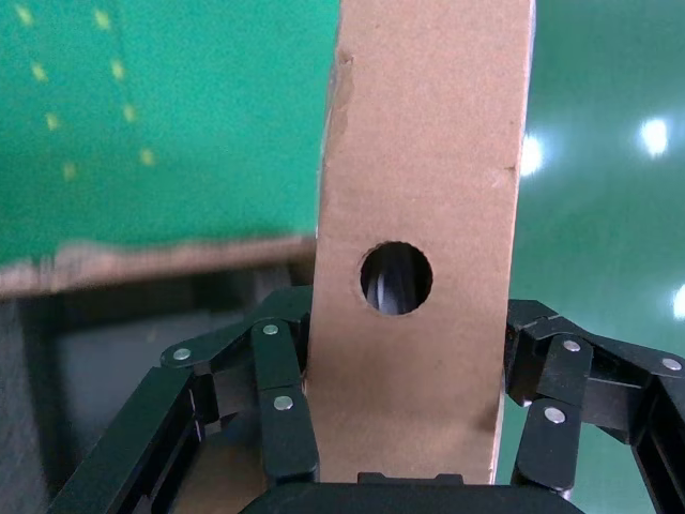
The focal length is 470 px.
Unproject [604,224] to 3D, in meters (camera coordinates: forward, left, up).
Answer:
(0.715, -0.411, 0.051)

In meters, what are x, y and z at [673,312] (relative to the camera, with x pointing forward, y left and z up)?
(0.746, -0.549, -0.091)

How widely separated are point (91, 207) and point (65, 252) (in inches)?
2.13

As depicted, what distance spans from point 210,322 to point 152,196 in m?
0.155

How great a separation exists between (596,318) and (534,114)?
1.066 feet

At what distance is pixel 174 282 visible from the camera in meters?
0.521

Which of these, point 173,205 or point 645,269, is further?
point 645,269

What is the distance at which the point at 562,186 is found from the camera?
2.261ft

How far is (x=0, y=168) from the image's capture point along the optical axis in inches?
19.17

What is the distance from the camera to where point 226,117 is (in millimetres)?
554

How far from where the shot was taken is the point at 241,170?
21.99 inches

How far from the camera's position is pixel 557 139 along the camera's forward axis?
2.233 feet

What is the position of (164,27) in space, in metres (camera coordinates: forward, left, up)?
(0.535, 0.201, 0.260)

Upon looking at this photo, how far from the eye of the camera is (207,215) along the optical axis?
0.545 meters

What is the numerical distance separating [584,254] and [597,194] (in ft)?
0.317

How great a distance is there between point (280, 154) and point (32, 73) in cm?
26.9

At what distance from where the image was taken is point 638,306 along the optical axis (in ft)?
2.404

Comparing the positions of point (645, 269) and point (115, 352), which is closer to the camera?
point (115, 352)

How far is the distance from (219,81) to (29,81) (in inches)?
7.59

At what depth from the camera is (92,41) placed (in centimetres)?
51.4
